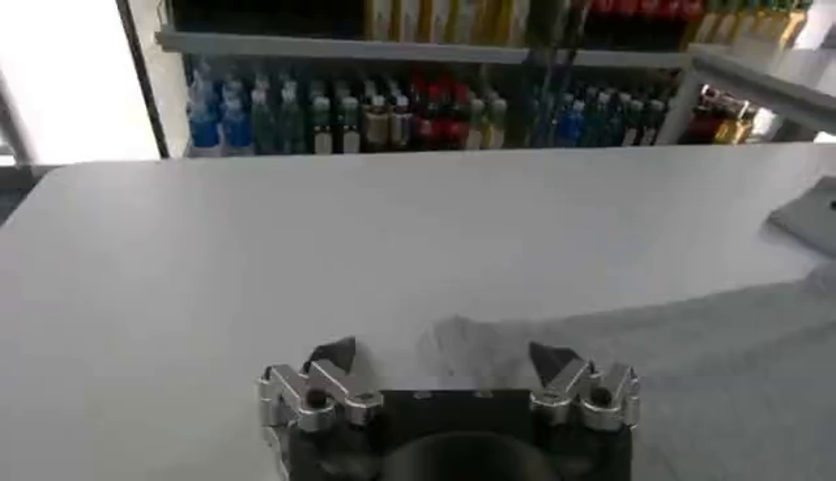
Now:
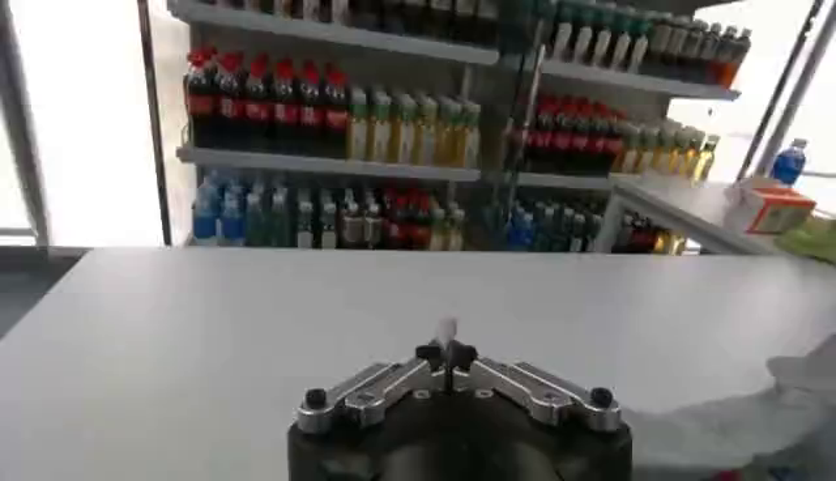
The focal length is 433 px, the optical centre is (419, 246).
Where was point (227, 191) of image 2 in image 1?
[225, 88]
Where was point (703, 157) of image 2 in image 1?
[793, 19]
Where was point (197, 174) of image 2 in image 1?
[185, 67]
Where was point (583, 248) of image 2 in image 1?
[637, 141]
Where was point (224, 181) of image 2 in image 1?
[218, 76]
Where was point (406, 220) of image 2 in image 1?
[440, 114]
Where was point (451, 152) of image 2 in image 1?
[493, 25]
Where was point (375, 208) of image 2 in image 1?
[403, 101]
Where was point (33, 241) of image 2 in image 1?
[12, 160]
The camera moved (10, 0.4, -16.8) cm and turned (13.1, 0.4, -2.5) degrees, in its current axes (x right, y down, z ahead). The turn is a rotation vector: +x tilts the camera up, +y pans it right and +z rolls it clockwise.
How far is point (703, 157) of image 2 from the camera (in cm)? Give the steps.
In image 1: (793, 19)
Lens distortion: small
With the camera's turn undone = (793, 19) rotated by (-13.1, -0.4, 2.5) degrees = (764, 149)
Parallax in x = 764 - 703 = 61 px
Pixels from centre = 764 - 419 = 345 px
Depth = (focal length * move right - pixels from centre * move ahead) / parallax = (433 * 10 - 345 * (-16.8)) / 61 = (4330 - (-5796)) / 61 = 10126 / 61 = 166.0 cm
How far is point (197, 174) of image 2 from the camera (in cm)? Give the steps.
In image 1: (185, 67)
Lens distortion: small
With the camera's turn undone = (185, 67) rotated by (-13.1, -0.4, 2.5) degrees = (202, 165)
Parallax in y = 165 - 174 = -9 px, too small to triangulate
Depth by eye ~ 148.1 cm
